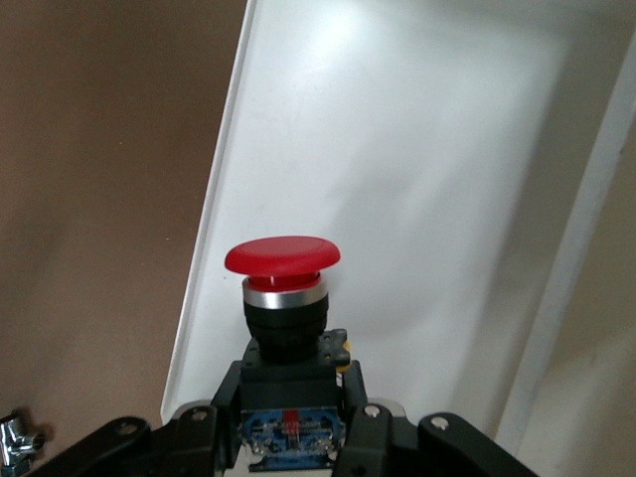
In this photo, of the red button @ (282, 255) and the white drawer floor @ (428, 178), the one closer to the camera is the red button.
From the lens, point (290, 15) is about 7.1 inches away.
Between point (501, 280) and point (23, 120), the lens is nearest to point (501, 280).
